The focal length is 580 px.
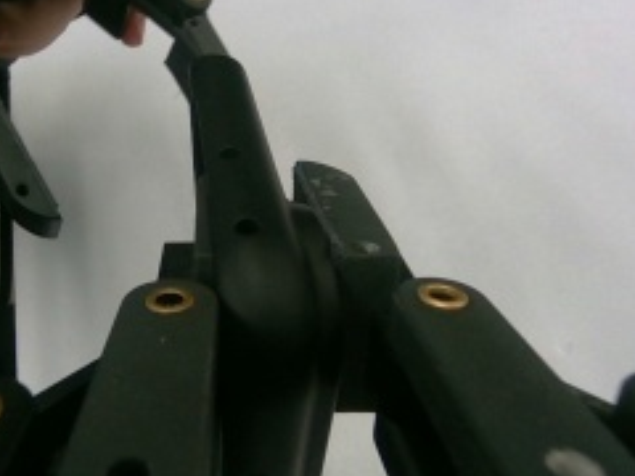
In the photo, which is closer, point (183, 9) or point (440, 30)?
point (183, 9)

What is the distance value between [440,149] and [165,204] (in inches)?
6.18

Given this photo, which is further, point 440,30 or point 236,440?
point 440,30

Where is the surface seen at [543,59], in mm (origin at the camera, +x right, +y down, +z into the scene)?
(123, -99, 336)

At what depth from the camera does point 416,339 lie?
0.070 metres

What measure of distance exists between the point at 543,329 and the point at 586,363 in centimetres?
1.9

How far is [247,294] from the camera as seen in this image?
2.94 inches

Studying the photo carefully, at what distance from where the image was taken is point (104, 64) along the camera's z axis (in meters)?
0.426

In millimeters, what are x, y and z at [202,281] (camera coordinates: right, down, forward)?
(-17, 6, 81)

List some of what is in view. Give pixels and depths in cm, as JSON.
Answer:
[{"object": "case", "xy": [239, 194], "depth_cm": 8.9}]

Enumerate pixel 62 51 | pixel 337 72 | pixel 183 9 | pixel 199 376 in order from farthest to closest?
pixel 62 51
pixel 337 72
pixel 183 9
pixel 199 376

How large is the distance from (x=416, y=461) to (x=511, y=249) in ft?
0.717

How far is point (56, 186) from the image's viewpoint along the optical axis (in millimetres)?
361

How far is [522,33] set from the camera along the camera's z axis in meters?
0.351

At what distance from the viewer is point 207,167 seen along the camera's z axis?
0.310ft

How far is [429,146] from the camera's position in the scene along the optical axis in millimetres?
318

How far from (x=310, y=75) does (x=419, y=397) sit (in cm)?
32.5

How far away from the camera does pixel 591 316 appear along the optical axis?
0.253 meters
